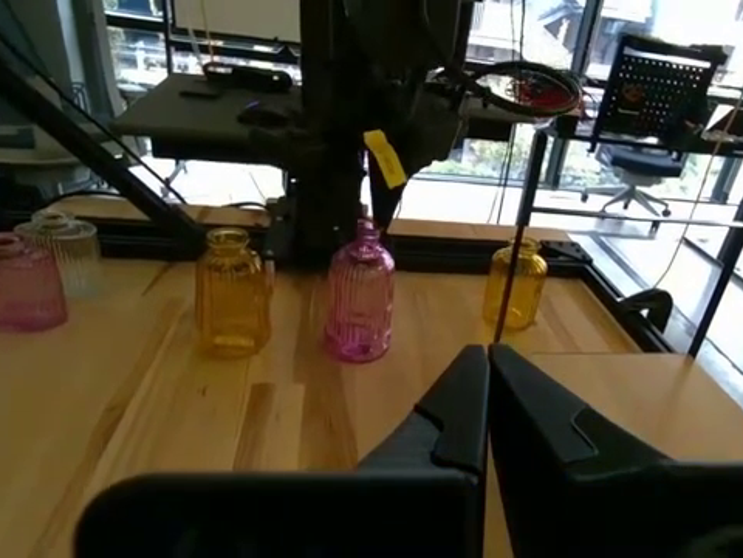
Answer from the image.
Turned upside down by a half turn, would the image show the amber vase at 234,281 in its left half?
no
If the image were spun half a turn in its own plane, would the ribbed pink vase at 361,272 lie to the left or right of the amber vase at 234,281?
left
